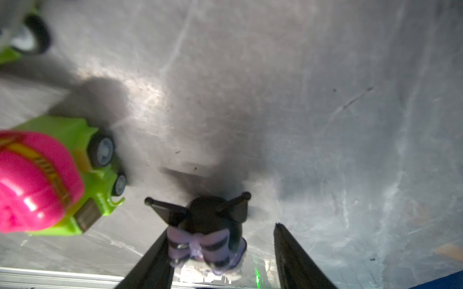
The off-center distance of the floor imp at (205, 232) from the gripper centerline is 0.9 cm to the left.
